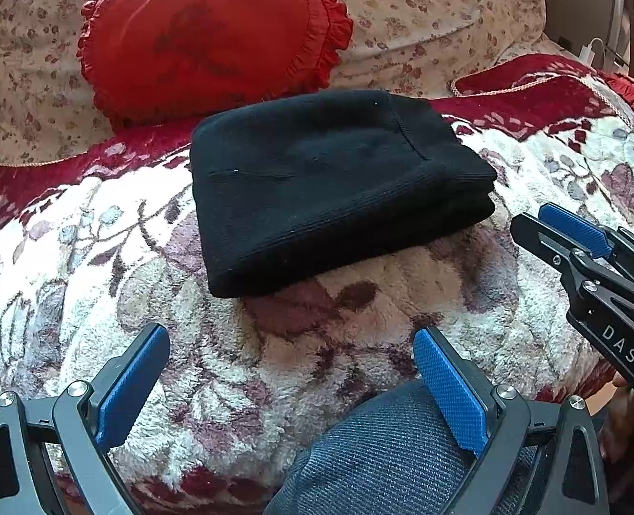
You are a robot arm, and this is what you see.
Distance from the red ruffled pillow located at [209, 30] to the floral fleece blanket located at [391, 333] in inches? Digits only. 16.2
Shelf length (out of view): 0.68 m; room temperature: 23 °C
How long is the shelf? 0.68 m
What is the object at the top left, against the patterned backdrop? It is a red pillow with a ruffled edge.
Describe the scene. A folded black piece of clothing or cloth lies on a plush, floral-patterned blanket, with a red ruffled cushion behind it. Dark gripper jaws with blue pads reach in from the lower corners and the right side. Part of someone's leg in dark blue fabric shows at the bottom.
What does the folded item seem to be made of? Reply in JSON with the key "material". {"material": "fabric"}
